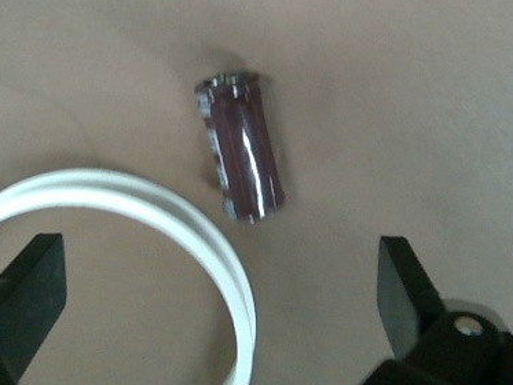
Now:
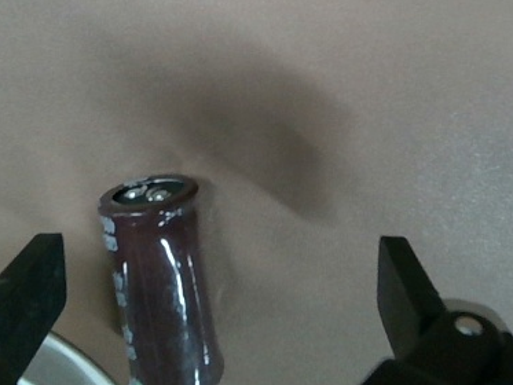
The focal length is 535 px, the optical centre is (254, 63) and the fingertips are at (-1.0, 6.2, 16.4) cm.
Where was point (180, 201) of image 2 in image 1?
[248, 82]
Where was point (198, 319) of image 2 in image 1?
[265, 164]
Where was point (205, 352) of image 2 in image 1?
[271, 184]
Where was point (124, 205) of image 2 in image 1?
[211, 86]
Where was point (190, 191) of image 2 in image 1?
[253, 77]
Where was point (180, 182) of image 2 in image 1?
[246, 72]
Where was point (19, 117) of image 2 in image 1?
[132, 40]
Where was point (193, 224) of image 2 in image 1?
[257, 98]
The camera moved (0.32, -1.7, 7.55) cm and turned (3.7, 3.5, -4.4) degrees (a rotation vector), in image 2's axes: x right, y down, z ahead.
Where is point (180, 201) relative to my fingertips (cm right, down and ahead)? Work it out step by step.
Same point in image 1: (248, 82)
Lens distortion: small
Without the rotation = (248, 82) rotated by (-3.7, -3.5, 4.4) degrees = (212, 115)
Parallax in y = 115 − 201 = -86 px
Pixels from centre = 115 − 63 = 52 px
Depth = (focal length × move down − pixels from centre × move ahead) ÷ parallax = (535 × (-1.7) − 52 × 7.55) ÷ (-86) = (-909.5 − 392.6) ÷ (-86) = -1302.1 ÷ (-86) = 15.1 cm
Right of the camera = (x − centre x) × depth ÷ focal length = (180 − 254) × 15.1 ÷ 535 = -2.1 cm
Down from the camera = (y − centre y) × depth ÷ focal length = (201 − 63) × 15.1 ÷ 535 = 3.9 cm
Offset = (right, down, depth) − fingertips = (-2.1, 3.9, 15.1) − (-1.0, 6.2, 16.4) = (-1.1, -2.3, -1.3) cm
Between the fingers? no
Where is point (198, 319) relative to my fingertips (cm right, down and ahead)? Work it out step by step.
Same point in image 1: (265, 164)
Lens distortion: small
Without the rotation = (265, 164) rotated by (-3.7, -3.5, 4.4) degrees = (223, 200)
Parallax in y = 200 − 319 = -119 px
Pixels from centre = 200 − 63 = 137 px
Depth = (focal length × move down − pixels from centre × move ahead) ÷ parallax = (535 × (-1.7) − 137 × 7.55) ÷ (-119) = (-909.5 − 1034.35) ÷ (-119) = -1943.85 ÷ (-119) = 16.3 cm
Right of the camera = (x − centre x) × depth ÷ focal length = (198 − 254) × 16.3 ÷ 535 = -1.7 cm
Down from the camera = (y − centre y) × depth ÷ focal length = (319 − 63) × 16.3 ÷ 535 = 7.8 cm
Offset = (right, down, depth) − fingertips = (-1.7, 7.8, 16.3) − (-1.0, 6.2, 16.4) = (-0.7, 1.6, -0.1) cm
Between the fingers? maybe
